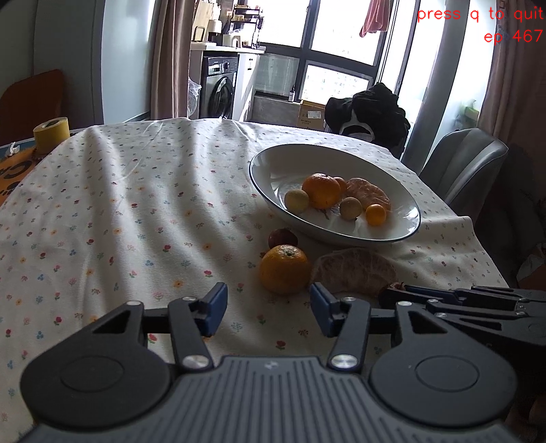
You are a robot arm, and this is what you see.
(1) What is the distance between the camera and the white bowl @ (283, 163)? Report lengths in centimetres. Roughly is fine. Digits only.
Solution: 33
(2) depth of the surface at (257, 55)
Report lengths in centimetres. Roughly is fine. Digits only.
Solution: 223
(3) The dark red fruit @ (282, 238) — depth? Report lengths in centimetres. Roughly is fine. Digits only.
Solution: 22
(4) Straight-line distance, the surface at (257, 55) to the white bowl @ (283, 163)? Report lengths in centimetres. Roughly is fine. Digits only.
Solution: 258
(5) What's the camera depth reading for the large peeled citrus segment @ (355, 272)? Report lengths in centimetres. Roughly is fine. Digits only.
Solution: 21
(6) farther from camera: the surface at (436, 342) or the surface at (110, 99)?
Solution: surface at (110, 99)
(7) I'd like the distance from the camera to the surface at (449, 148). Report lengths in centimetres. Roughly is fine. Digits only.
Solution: 98
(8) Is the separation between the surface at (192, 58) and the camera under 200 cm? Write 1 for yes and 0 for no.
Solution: 1
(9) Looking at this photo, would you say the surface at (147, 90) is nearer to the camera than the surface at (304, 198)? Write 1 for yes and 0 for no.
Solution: 0
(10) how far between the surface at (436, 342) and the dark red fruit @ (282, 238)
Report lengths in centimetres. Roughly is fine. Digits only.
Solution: 17
